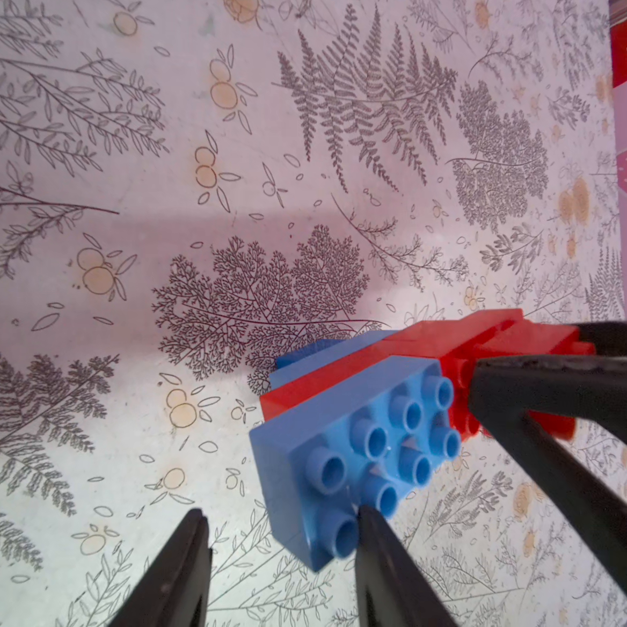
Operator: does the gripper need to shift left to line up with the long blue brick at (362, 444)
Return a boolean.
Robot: False
